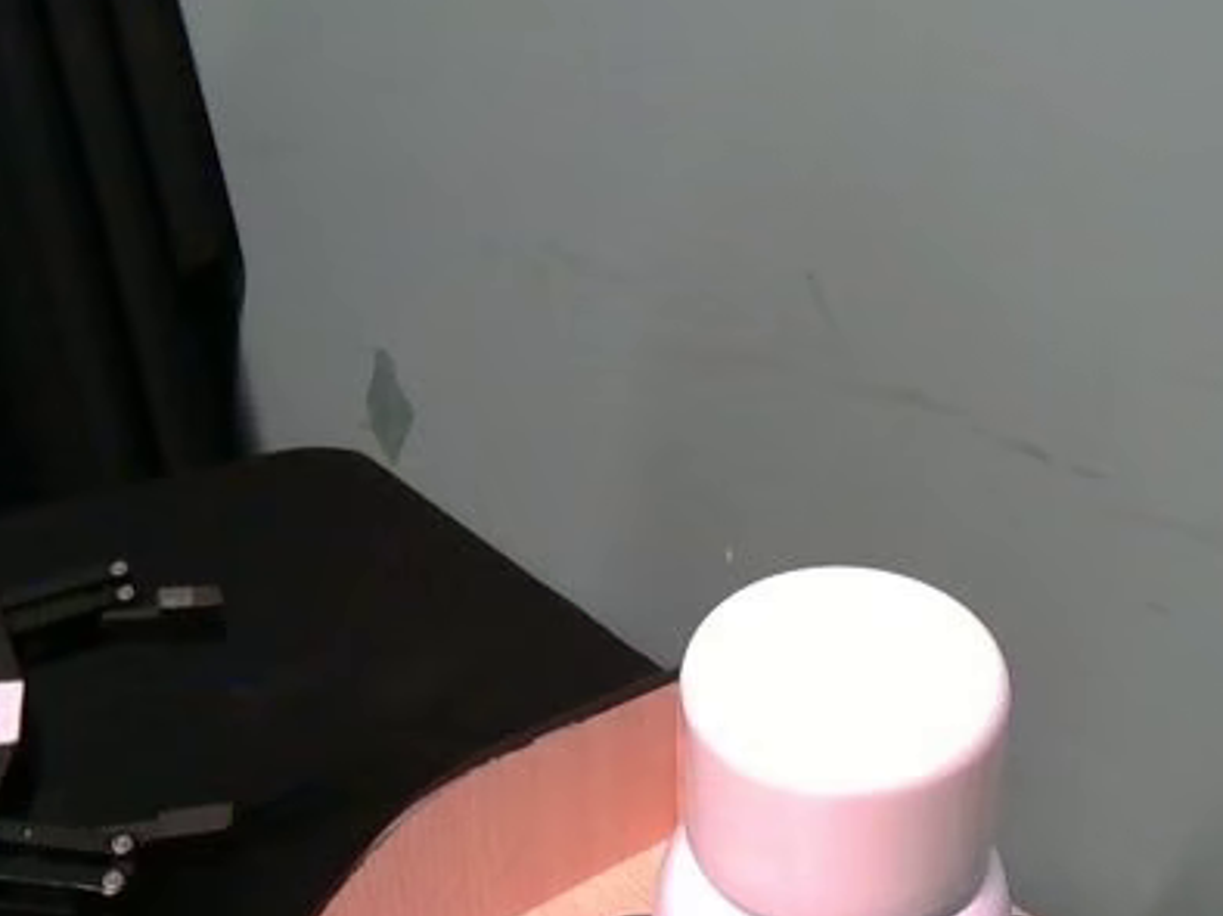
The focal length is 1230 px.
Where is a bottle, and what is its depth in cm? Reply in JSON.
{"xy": [830, 902], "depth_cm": 11.8}
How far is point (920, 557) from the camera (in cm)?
44.5
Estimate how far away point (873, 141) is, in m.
0.404
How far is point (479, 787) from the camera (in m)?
0.309
